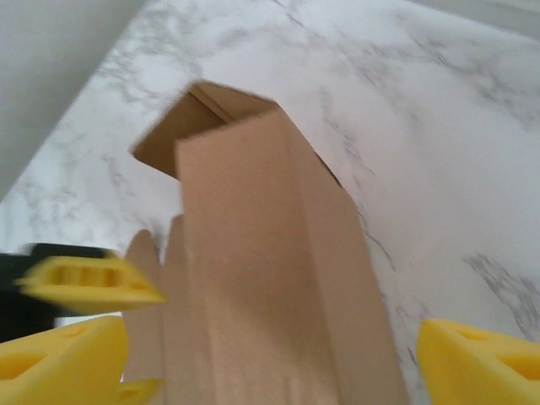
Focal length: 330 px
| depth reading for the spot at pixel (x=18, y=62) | 49.2 centimeters |
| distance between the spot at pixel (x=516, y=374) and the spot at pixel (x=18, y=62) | 65.0 centimeters |
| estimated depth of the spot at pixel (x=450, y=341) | 7.7 centimeters |
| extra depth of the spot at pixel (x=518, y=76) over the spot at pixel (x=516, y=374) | 19.1 centimeters |
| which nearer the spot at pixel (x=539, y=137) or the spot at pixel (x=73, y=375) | the spot at pixel (x=73, y=375) |
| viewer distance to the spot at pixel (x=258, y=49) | 37.7 centimeters |
